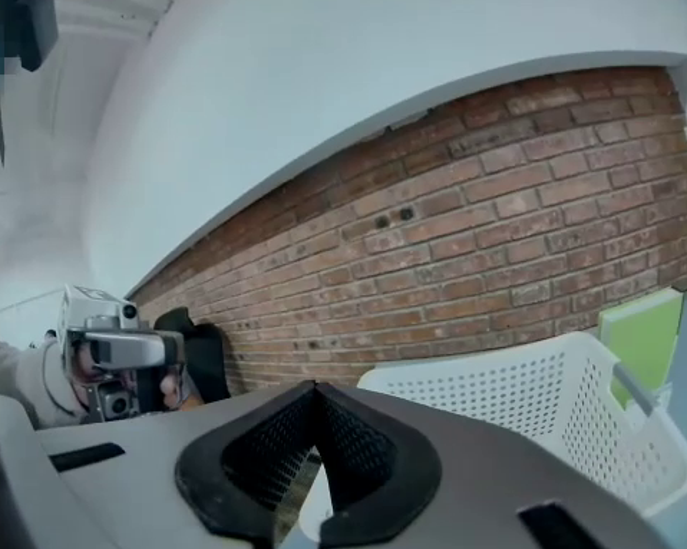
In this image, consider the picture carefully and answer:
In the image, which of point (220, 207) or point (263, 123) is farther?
point (220, 207)

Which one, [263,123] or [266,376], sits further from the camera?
[266,376]

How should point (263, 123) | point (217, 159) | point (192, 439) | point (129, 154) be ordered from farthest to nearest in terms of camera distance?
point (129, 154), point (217, 159), point (263, 123), point (192, 439)

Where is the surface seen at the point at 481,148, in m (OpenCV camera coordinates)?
(0.359, -0.319, 0.479)

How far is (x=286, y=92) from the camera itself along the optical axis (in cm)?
47.3

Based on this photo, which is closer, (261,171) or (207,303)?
(261,171)

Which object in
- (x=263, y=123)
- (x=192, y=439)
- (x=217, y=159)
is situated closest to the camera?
(x=192, y=439)

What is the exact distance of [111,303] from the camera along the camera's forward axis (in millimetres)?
164

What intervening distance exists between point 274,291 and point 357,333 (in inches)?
14.67

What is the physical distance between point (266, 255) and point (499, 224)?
2.566 feet

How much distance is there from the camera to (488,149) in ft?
1.550

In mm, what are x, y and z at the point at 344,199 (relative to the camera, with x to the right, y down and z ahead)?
(7, -228, 648)

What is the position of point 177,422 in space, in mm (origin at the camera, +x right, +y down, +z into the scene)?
(-52, 48, 48)

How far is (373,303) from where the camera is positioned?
0.701m

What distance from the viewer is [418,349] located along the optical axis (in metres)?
0.680

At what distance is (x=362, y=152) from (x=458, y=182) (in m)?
0.276

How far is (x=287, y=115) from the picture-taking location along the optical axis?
19.29 inches

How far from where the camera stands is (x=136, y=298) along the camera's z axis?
5.402ft

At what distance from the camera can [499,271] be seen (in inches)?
21.21

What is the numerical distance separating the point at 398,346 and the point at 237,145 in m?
0.832

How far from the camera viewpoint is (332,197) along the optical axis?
2.163ft

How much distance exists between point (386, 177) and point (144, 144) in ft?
4.195

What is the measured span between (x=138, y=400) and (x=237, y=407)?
189 millimetres
